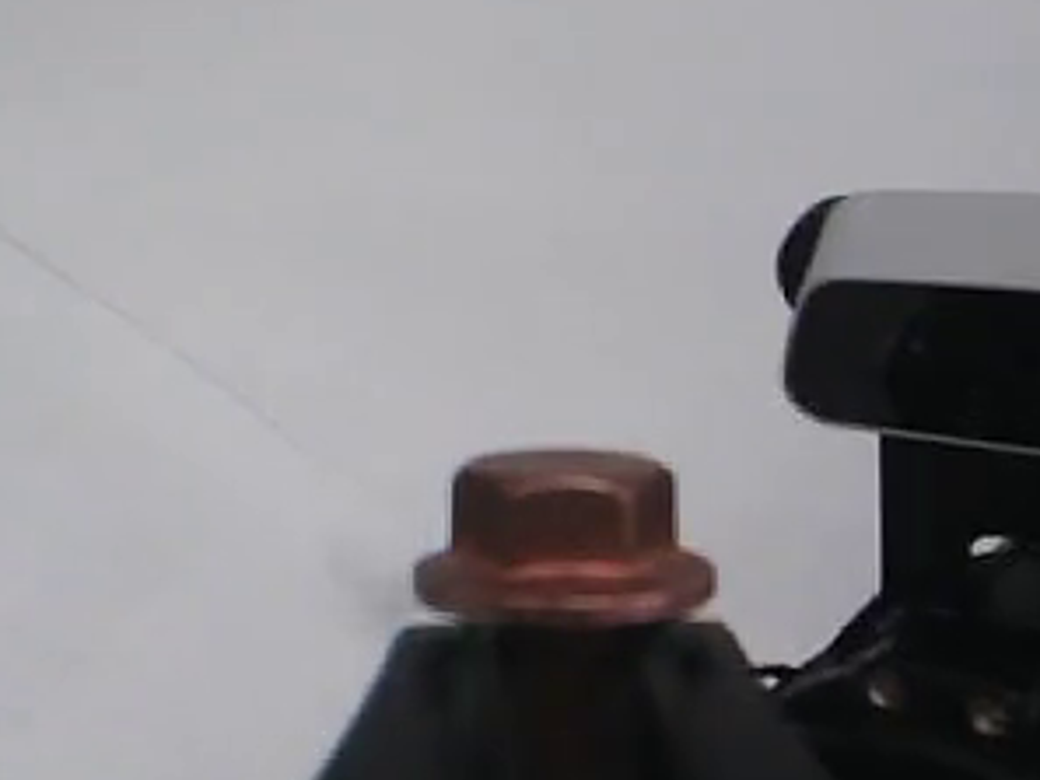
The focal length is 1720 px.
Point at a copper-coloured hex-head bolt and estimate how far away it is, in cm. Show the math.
Pixel: (565, 533)
Edge pixels: (565, 452), (565, 624)
Apparent span = 624 - 452 = 172 px
True span ~ 1.1 cm
Depth = focal length * true span / apparent span = 1720 * 1.1 / 172 = 11.0 cm
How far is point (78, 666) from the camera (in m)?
0.559
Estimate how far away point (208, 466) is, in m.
0.708
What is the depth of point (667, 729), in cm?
9.8
